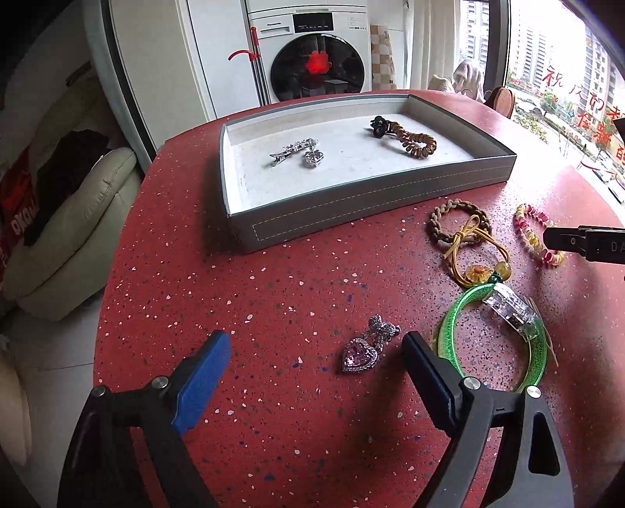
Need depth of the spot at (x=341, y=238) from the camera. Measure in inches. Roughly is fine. 7
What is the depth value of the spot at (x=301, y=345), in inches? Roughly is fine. 5
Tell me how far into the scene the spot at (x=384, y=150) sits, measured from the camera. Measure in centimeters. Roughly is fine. 23
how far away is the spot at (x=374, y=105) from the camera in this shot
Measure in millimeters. 295
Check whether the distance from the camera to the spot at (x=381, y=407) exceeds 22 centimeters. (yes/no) No
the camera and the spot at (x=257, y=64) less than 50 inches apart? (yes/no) Yes
